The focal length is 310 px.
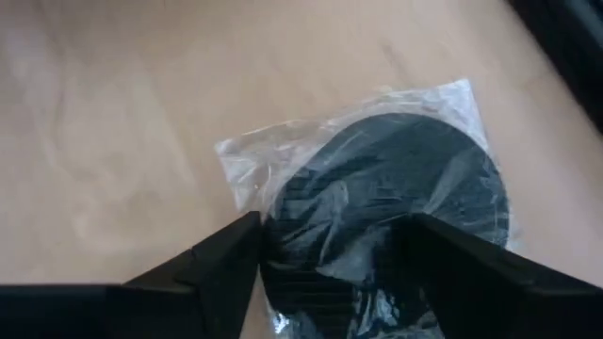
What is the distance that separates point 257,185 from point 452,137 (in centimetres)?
6.5

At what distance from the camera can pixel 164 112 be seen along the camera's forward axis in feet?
0.31

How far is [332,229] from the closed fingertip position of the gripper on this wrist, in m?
0.01

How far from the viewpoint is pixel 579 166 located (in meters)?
0.10

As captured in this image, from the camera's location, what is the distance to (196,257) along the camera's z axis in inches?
2.74

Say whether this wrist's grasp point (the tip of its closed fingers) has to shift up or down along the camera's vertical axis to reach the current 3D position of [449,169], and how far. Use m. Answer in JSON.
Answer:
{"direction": "up", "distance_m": 0.019}

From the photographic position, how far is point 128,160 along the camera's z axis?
0.09 metres

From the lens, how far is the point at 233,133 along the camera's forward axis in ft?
0.31

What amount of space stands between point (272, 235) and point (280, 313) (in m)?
0.02

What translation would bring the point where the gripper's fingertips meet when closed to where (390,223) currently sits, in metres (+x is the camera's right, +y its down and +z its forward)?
(0.016, -0.002, -0.015)

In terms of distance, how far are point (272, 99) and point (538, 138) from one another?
0.296 ft

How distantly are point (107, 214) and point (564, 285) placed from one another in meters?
0.11

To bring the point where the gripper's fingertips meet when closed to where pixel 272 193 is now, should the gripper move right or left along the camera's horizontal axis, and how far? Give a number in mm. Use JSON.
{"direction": "left", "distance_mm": 20}

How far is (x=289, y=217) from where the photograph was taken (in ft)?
0.31

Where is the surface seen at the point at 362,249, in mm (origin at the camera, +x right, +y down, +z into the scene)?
(18, 24, 93)

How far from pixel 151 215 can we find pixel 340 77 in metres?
0.07

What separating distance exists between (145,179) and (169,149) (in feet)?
0.04

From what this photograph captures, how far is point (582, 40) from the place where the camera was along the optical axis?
10.6 centimetres

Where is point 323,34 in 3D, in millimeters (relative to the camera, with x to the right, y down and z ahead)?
(7, -45, 101)

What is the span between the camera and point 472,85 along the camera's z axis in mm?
102

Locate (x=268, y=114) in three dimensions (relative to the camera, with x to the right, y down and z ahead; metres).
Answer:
(-0.011, -0.018, 0.097)

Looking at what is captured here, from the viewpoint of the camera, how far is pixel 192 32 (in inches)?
3.86
